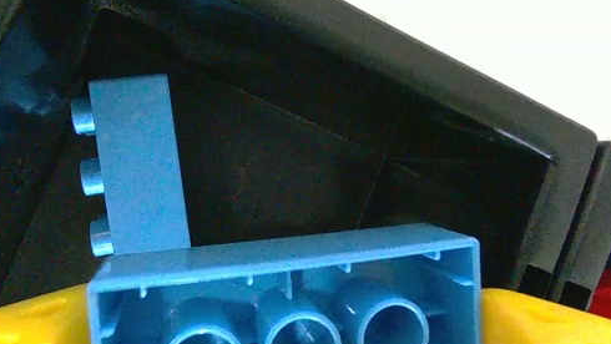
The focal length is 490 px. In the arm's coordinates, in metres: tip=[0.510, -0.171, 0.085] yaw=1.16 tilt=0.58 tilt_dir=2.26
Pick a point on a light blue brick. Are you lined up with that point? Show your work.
Light blue brick: pixel (288, 343)
Spot straight below the gripper: (293, 313)
Offset right in the image ≈ -0.002 m
Offset up in the image ≈ -0.004 m
Image right, in the arm's axes = (cos(yaw), sin(yaw)) = (cos(1.16), sin(1.16)) = (0.399, 0.917)
Image up, in the arm's axes = (-sin(yaw), cos(yaw)) = (-0.917, 0.399)
Move = offset right · image right + offset up · image up = -0.002 · (0.399, 0.917) + (-0.004) · (-0.917, 0.399) = (0.003, -0.003) m
Target = tip + move = (0.510, -0.171) + (0.003, -0.003) = (0.513, -0.174) m
Distance to move = √(0.003² + (-0.003)²) = 0.004 m
Lined up (within 0.02 m)? 0.004 < 0.02, so yes
